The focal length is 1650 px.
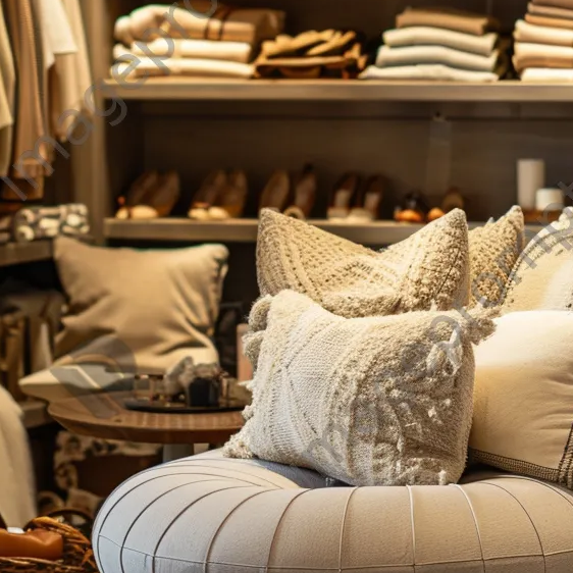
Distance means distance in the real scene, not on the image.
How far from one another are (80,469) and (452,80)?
1627mm

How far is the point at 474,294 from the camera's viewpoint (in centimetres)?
346

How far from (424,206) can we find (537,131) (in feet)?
1.47

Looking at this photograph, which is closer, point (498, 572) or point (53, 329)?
point (498, 572)

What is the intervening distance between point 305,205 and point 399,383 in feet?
7.83

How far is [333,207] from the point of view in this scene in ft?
17.2

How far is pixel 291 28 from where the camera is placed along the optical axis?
5466 millimetres

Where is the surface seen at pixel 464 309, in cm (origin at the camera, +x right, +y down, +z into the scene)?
(35, 4, 323)

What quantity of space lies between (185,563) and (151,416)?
0.98 m

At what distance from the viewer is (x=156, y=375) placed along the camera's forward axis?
4112 millimetres

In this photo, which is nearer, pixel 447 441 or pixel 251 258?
pixel 447 441

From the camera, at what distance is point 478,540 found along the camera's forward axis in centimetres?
276

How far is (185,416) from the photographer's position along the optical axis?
374 centimetres

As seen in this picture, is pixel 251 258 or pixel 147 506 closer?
pixel 147 506

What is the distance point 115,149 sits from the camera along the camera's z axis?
5420 millimetres

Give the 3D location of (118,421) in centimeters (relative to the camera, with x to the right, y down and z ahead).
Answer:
(-37, 30, 367)

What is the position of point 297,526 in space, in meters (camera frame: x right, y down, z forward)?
(0.02, 0.40, 2.75)

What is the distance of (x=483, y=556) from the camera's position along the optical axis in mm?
2750

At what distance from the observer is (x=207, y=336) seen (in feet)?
16.8

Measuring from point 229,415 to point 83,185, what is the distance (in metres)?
1.69

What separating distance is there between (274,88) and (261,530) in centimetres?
253
